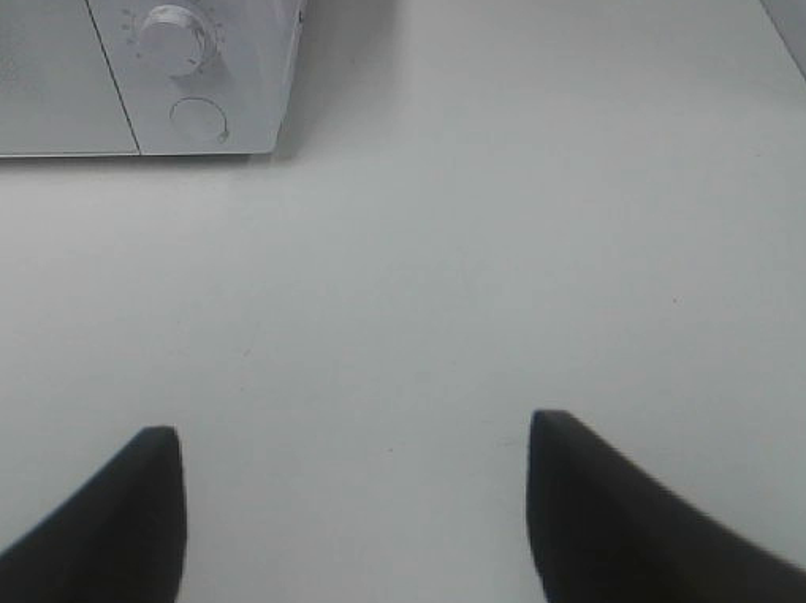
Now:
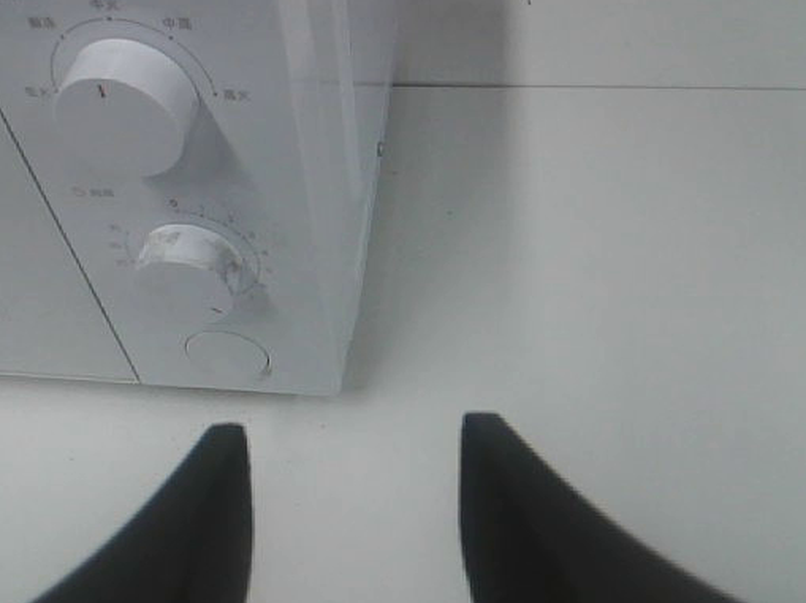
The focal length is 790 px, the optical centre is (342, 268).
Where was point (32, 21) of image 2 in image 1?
out of view
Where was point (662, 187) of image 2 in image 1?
[502, 38]
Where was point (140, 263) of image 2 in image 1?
[142, 32]
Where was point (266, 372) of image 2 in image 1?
[225, 135]
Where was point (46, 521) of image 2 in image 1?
[83, 238]
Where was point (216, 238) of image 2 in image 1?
[189, 13]
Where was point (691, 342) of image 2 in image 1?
[512, 122]
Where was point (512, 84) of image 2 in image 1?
out of view
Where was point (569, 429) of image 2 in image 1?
[429, 171]
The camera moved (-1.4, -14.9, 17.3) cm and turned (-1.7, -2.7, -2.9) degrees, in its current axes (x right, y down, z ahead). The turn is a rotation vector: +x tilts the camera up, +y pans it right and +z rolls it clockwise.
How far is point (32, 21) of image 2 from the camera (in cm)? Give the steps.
Same point in image 1: out of view, so can't triangulate
Depth by eye ~ 21.0 cm
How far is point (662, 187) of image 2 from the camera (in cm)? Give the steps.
Same point in image 1: (502, 38)
Lens distortion: small
Without the rotation = (502, 38) rotated by (1.7, 2.7, 2.9) degrees = (555, 19)
Disparity in y = 19 - 187 = -168 px
Pixels from centre = 19 - 268 = -249 px
Depth = (focal length * move down - pixels from centre * move ahead) / disparity = (790 * (-14.9) - (-249) * 17.3) / (-168) = (-11771 - (-4307.7)) / (-168) = -7463.3 / (-168) = 44.4 cm
